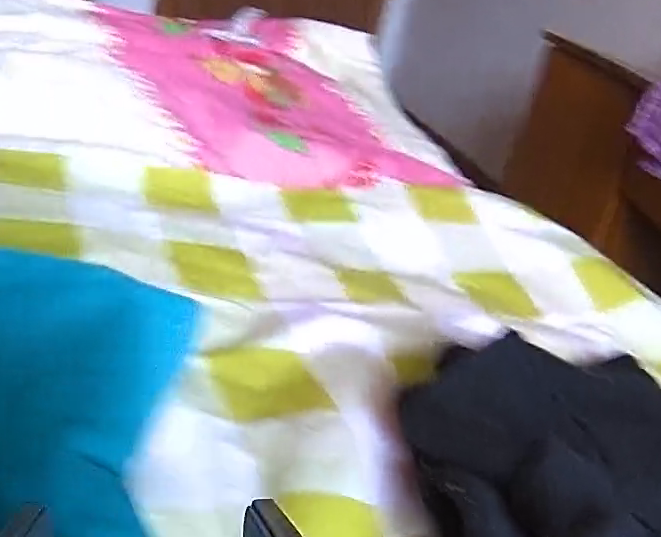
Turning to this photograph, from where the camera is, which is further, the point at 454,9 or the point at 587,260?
the point at 454,9

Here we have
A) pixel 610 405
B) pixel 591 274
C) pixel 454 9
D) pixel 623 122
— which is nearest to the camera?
pixel 610 405

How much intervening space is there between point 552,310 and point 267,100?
0.435m

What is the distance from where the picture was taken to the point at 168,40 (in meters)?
0.913

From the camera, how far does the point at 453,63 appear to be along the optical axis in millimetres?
2588

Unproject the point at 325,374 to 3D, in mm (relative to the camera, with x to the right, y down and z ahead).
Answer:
(-2, 55, 386)

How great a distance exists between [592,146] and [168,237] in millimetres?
1010

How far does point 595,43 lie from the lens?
190.8cm

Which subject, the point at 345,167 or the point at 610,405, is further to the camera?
the point at 345,167

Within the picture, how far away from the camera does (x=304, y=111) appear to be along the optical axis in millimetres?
859

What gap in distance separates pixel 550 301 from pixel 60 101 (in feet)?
1.329

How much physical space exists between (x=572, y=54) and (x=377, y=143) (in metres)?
0.679

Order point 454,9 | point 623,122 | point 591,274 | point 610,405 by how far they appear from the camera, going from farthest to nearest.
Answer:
point 454,9, point 623,122, point 591,274, point 610,405

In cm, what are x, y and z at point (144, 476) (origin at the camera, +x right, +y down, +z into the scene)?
(-7.0, 8.0, 27.3)

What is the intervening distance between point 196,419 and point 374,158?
1.259 feet

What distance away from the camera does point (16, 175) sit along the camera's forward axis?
1.531 ft

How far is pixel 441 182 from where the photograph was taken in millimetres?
649

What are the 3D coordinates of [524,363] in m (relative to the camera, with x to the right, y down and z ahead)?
(0.101, 0.046, 0.375)

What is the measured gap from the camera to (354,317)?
0.447 meters

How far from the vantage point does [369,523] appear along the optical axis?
0.298 meters

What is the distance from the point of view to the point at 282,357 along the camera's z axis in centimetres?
39.0

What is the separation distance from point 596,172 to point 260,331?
1015 mm

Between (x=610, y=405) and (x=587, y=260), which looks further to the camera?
(x=587, y=260)
